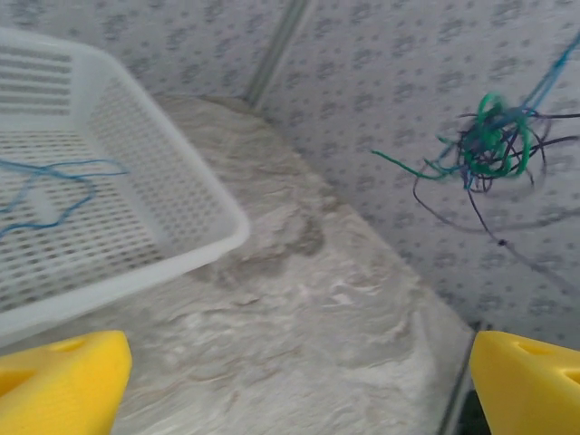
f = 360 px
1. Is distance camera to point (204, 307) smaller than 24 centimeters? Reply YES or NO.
NO
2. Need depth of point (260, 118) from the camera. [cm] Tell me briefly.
82.4 centimeters.
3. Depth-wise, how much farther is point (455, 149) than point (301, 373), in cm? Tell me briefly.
26.4 centimeters more distance.
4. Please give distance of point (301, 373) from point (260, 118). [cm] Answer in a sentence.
It comes to 59.2 centimeters.
